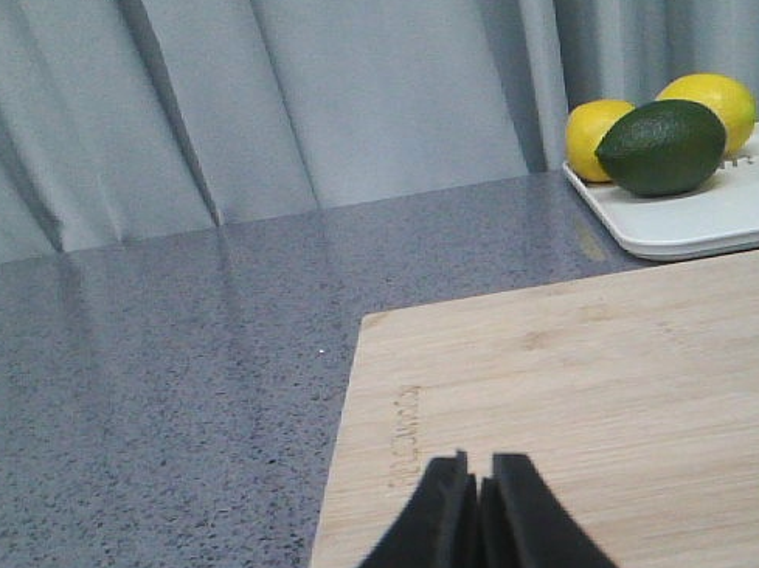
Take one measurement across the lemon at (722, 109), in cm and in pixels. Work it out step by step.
True span ≈ 6.7 cm
Endpoints: (682, 77), (750, 131)
Apparent span = sqrt((750 - 682)^2 + (131 - 77)^2) = 87 px
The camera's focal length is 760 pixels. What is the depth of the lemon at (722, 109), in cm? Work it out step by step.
Distance from the camera = focal length * true span / apparent span = 760 * 6.7 / 87 = 58.5 cm
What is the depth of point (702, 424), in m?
0.246
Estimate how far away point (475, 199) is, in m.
0.627
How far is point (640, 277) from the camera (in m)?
0.371
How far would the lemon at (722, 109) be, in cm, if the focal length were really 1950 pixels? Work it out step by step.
Distance from the camera = focal length * true span / apparent span = 1950 * 6.7 / 87 = 150.2 cm
